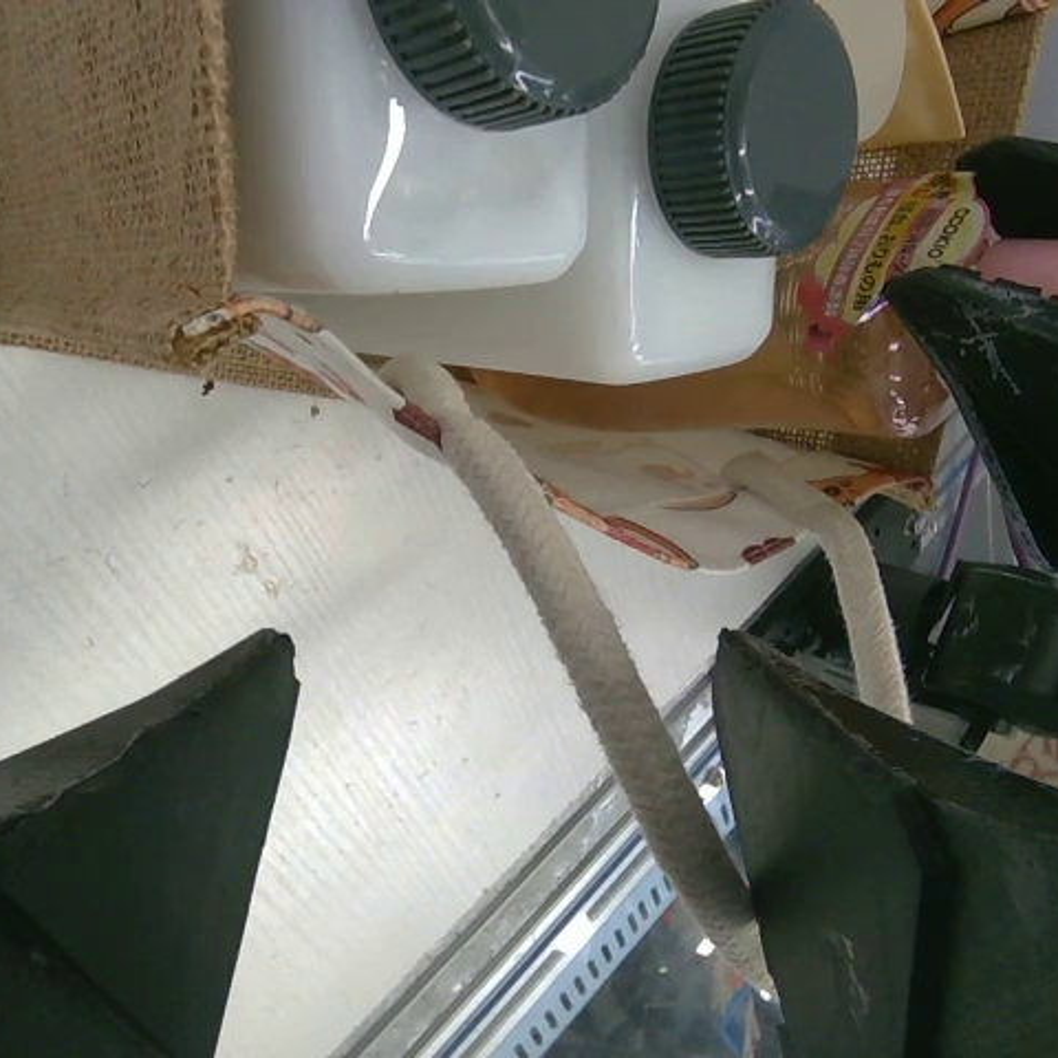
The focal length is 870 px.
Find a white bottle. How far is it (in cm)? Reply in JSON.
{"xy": [413, 137], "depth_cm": 10.3}
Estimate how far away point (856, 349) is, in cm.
19.5
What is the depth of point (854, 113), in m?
0.132
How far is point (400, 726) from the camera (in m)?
0.332
